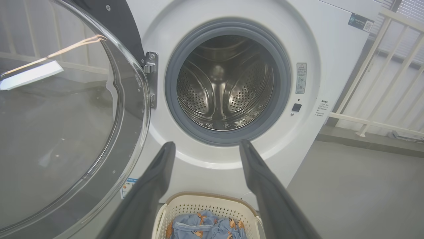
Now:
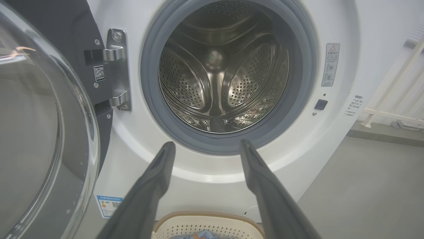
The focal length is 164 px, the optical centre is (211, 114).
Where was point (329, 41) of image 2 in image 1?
[298, 61]
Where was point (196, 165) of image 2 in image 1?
[201, 154]
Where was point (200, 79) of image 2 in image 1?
[206, 88]
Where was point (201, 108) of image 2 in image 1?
[206, 112]
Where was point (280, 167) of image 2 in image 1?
[267, 157]
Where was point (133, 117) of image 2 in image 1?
[157, 114]
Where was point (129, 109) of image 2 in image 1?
[154, 107]
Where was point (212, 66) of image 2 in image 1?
[215, 78]
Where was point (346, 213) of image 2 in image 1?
[334, 210]
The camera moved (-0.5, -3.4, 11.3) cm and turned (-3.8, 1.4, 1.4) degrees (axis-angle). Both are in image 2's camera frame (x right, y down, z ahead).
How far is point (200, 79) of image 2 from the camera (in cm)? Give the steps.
Match in image 1: (206, 88)
Lens distortion: small
With the camera's turn undone = (206, 88) rotated by (3.8, -1.4, -1.4) degrees = (201, 77)
Disparity in y = 77 - 79 = -2 px, too small to triangulate
Depth by eye: about 60.6 cm
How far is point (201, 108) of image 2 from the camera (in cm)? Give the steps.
Match in image 1: (206, 112)
Lens distortion: small
With the camera's turn undone = (206, 112) rotated by (3.8, -1.4, -1.4) degrees = (202, 101)
Disparity in y = 101 - 108 = -7 px, too small to triangulate
Depth by eye: about 65.3 cm
